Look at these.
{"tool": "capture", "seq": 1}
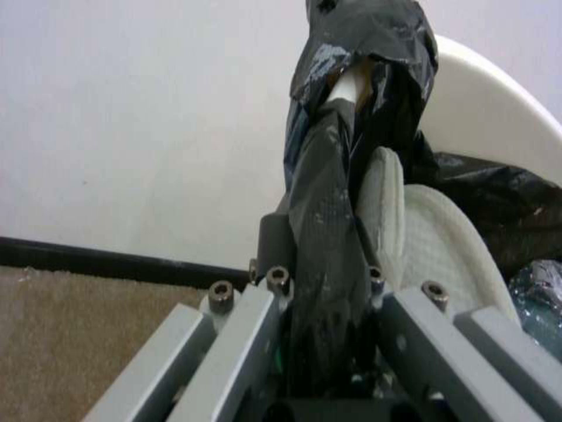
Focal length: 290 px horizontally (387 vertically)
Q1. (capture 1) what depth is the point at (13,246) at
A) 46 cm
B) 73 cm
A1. A)

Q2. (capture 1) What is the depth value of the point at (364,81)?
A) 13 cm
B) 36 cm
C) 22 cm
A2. A)

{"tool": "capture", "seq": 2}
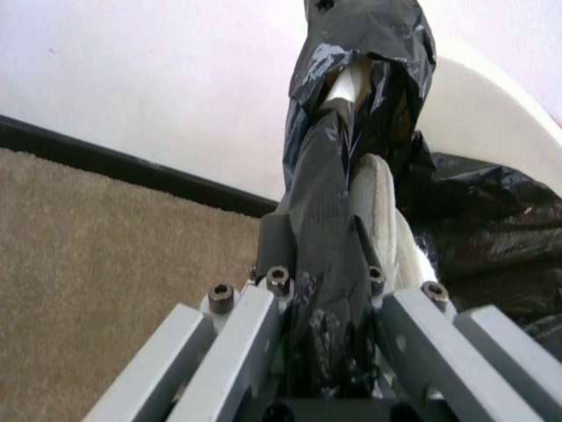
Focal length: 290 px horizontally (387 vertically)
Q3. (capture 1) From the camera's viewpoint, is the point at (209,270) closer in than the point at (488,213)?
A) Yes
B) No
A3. B)

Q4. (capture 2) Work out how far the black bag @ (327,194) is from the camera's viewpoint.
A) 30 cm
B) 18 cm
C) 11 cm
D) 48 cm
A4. C)

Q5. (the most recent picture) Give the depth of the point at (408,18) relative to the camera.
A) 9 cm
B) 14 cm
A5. B)

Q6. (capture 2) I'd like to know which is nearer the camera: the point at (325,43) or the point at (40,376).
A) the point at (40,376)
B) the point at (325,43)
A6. B)

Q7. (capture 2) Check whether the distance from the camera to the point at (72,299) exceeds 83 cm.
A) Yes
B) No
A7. B)

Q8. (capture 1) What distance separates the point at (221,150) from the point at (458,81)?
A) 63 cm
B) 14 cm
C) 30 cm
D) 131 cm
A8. C)

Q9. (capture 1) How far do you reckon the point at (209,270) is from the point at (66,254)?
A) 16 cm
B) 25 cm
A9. B)

